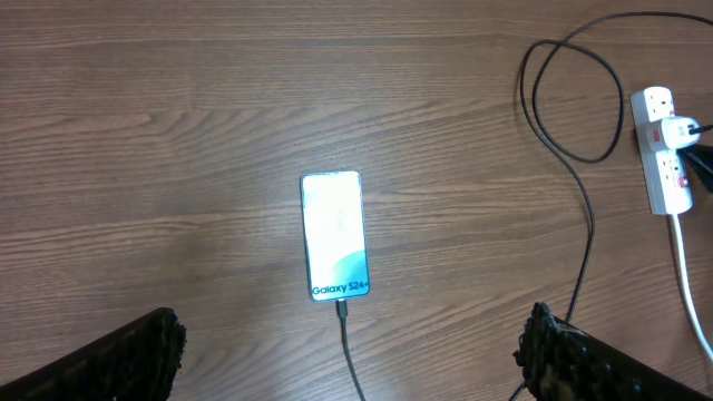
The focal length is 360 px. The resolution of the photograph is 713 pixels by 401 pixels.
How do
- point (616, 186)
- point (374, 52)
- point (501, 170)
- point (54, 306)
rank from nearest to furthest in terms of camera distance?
point (54, 306) → point (374, 52) → point (501, 170) → point (616, 186)

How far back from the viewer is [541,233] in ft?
1.757

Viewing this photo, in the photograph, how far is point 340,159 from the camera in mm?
470

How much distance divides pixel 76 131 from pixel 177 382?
304 mm

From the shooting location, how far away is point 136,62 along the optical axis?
0.420 meters

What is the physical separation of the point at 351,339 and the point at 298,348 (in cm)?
6.7

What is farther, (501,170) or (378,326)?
(501,170)

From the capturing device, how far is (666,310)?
58.1 cm

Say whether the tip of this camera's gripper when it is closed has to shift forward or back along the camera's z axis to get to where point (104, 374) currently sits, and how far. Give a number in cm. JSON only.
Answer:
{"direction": "back", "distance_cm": 2.7}

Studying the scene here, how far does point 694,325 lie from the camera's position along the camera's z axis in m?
0.586

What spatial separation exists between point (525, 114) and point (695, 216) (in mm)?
366

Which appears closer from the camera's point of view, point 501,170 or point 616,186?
point 501,170

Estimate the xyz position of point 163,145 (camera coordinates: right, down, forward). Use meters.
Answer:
(-0.227, -0.065, 0.421)

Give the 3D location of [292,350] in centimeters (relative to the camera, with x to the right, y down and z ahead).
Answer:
(-7.9, 18.1, 43.9)

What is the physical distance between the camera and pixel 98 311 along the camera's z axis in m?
0.393

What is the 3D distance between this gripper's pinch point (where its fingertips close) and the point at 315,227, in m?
0.357

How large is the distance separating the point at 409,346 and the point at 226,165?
12.90 inches

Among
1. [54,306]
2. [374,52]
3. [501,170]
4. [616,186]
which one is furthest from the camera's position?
[616,186]

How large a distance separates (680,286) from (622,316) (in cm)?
12.8

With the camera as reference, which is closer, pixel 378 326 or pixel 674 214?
pixel 378 326

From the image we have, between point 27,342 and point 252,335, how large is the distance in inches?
8.96

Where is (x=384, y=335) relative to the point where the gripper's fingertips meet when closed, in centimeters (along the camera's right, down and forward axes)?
(3.6, 14.0, 37.2)

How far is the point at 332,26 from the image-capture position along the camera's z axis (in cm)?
48.1

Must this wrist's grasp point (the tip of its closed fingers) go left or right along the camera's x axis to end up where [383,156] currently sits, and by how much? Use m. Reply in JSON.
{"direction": "right", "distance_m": 0.036}

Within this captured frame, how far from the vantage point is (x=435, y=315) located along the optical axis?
0.486 metres

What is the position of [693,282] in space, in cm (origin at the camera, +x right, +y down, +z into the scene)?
(56.1, 13.6, 59.9)

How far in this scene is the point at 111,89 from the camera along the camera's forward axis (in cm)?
41.2
